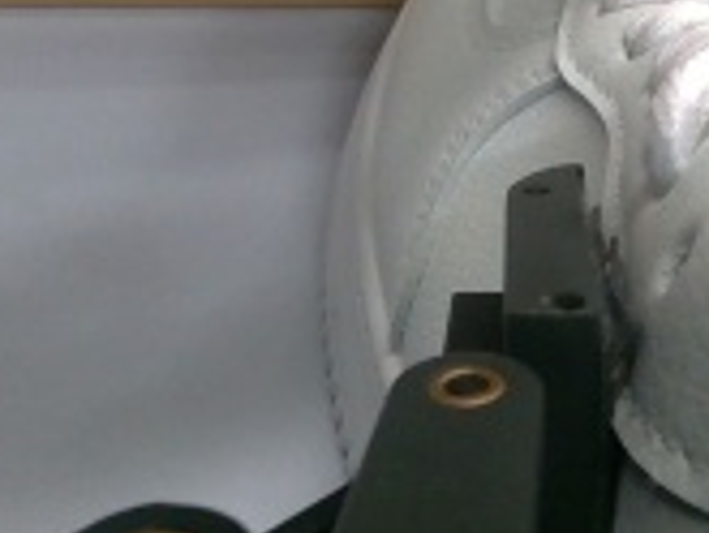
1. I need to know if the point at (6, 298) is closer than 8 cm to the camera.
Nope
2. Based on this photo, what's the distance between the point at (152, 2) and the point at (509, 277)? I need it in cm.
15.6 cm
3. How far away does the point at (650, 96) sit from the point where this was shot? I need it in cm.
11.1 cm
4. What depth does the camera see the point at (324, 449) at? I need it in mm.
166 mm
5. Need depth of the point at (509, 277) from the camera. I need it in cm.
8.9 cm
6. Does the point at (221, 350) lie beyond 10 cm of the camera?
Yep
